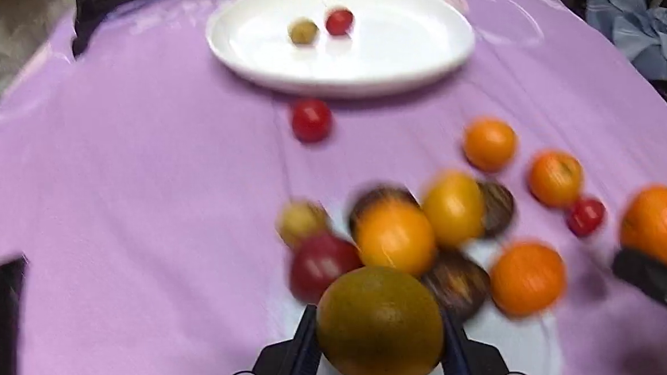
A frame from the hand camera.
Operator: Could you check if the orange at (656,225) is to the left or right of the white plate at (407,38) in this image?
A: right
B: left
Robot: A
Operator: Express, in the camera's frame, the shift needed to bring the white plate at (407,38) to the location of the red cherry tomato at (312,119): left/right, up/down, forward/back.
A: 7 centimetres to the left; 12 centimetres down; 10 centimetres back
B: 7 centimetres to the right; 12 centimetres up; 10 centimetres back
C: 7 centimetres to the left; 12 centimetres up; 10 centimetres back
D: 7 centimetres to the right; 12 centimetres down; 10 centimetres back
Robot: A
Operator: Is the red cherry tomato at (312,119) slimmer than 1 centimetre?
A: No
B: Yes
Robot: A
Operator: Is the orange at (656,225) supposed to come closer to the camera or go farther from the camera to get to the white plate at (407,38)?
A: closer
B: farther
Robot: B
